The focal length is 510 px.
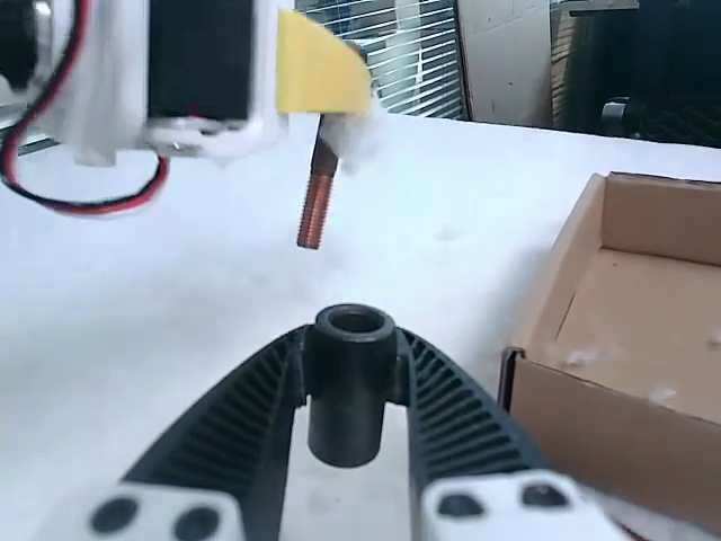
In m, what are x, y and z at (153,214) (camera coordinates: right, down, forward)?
(-0.160, -0.042, 0.376)

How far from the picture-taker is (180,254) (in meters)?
0.318

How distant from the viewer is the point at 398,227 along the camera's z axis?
0.326 metres

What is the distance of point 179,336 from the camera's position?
0.810 feet

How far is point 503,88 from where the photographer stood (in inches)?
43.37

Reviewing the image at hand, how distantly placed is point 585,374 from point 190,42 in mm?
176

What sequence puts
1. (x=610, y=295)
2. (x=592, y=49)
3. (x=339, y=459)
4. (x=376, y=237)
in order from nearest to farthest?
(x=339, y=459) < (x=610, y=295) < (x=376, y=237) < (x=592, y=49)

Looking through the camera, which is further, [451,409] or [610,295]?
[610,295]

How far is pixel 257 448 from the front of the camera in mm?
90

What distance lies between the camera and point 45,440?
0.197 metres

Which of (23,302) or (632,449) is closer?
(632,449)

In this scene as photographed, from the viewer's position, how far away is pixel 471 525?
0.071 m

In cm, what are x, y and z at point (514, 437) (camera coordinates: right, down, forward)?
(2.6, 3.0, 9.0)

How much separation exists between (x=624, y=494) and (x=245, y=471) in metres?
0.121

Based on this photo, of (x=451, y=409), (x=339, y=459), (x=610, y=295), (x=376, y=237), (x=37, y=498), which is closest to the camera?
(x=451, y=409)

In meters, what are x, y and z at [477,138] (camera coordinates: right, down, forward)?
(0.097, -0.121, 0.463)

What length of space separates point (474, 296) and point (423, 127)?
29.3 centimetres

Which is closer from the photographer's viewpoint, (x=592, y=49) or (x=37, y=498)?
(x=37, y=498)

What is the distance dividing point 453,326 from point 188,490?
0.559ft

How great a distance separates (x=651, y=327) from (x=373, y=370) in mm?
157

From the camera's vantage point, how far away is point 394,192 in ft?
1.228

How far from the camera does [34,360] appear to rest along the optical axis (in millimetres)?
240

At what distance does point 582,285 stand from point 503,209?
0.331ft
